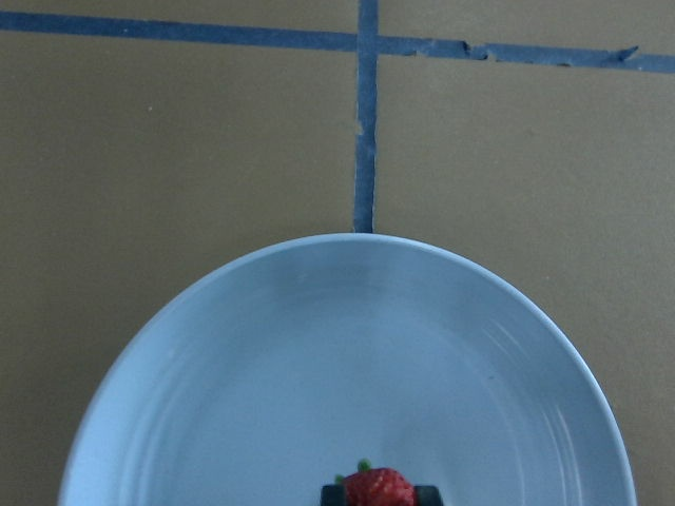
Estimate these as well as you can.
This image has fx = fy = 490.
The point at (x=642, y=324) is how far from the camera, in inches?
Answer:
The point at (x=642, y=324) is at a depth of 8.6 in.
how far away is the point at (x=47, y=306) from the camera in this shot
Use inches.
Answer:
From the lens, the point at (x=47, y=306) is about 8.0 in away.
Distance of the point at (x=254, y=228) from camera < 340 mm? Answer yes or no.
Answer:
yes
